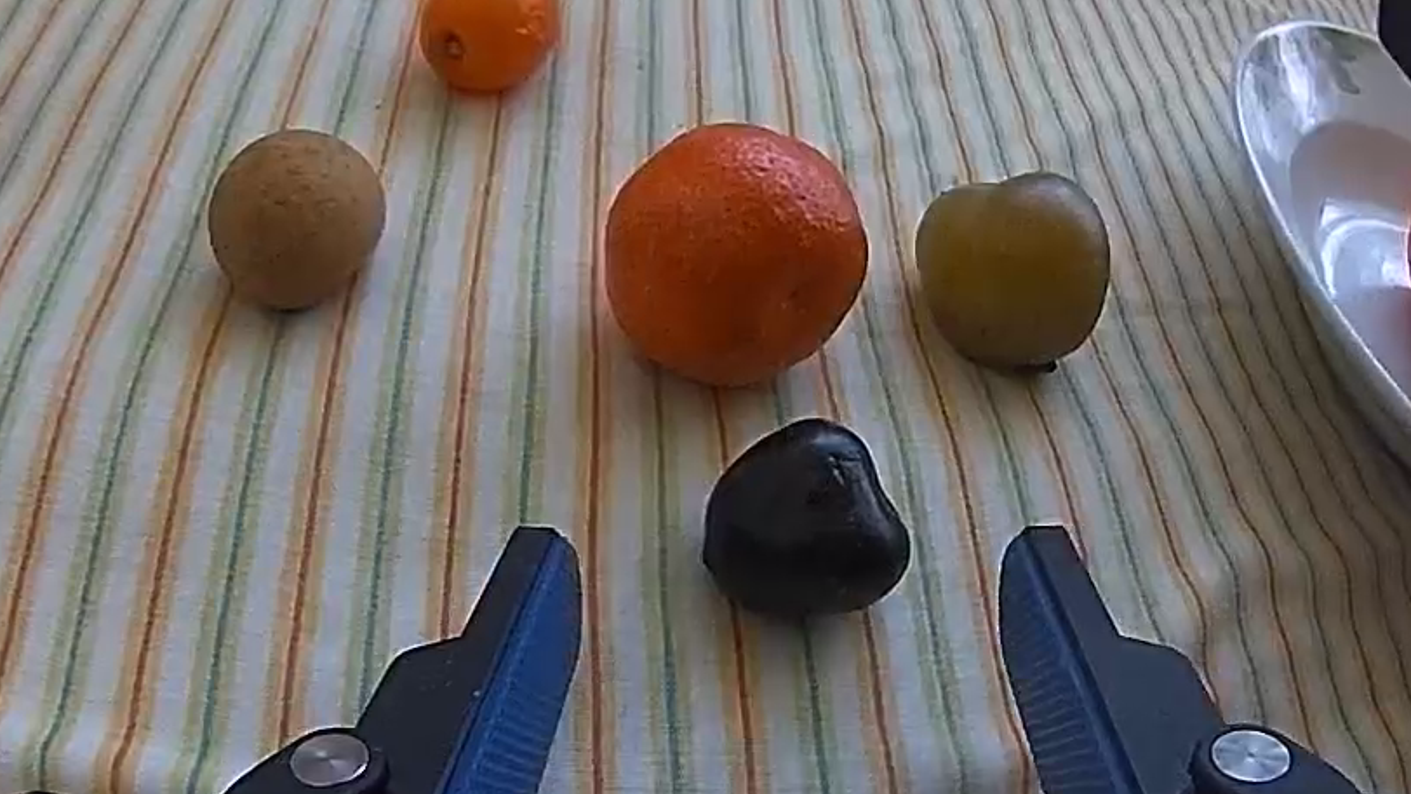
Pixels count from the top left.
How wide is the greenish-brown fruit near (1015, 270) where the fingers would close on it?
0.032 meters
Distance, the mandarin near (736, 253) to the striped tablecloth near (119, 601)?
0.092 meters
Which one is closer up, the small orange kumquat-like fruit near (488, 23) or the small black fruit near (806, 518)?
The small black fruit
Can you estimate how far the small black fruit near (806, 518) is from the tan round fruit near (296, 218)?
0.078 meters
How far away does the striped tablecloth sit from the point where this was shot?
0.107 meters
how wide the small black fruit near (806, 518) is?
0.024 meters
